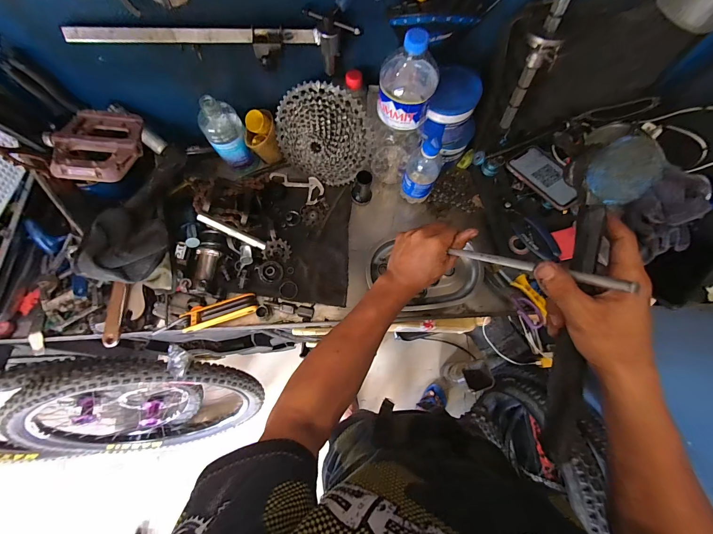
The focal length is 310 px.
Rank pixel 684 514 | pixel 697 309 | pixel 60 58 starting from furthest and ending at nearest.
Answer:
1. pixel 697 309
2. pixel 60 58
3. pixel 684 514

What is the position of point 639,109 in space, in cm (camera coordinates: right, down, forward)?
(53.7, -29.8, 59.0)

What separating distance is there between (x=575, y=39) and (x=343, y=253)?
54.1 cm

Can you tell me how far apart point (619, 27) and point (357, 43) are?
1.400ft

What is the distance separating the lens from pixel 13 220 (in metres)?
0.56

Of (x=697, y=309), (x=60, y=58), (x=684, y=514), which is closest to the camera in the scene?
(x=684, y=514)

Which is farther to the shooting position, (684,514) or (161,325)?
(161,325)

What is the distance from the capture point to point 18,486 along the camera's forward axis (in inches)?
52.32

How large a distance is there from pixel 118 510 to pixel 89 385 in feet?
3.61

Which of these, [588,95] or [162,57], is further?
[588,95]

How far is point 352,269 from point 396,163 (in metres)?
0.25

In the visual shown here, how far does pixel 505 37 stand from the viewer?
0.48 metres

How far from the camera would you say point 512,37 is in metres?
0.50

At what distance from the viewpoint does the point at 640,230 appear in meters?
0.55

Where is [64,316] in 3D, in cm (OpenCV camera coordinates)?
(-53.6, 9.1, 57.1)

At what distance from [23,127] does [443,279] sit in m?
0.65

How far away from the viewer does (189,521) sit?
0.810 ft

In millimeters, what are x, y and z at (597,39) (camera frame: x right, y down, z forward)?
(403, -382, 522)

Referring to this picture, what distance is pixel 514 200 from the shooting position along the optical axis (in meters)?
0.61

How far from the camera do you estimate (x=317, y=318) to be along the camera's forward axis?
59.9cm

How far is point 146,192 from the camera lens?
602 mm

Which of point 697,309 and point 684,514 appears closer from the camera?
point 684,514

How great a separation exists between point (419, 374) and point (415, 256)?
3.512 feet
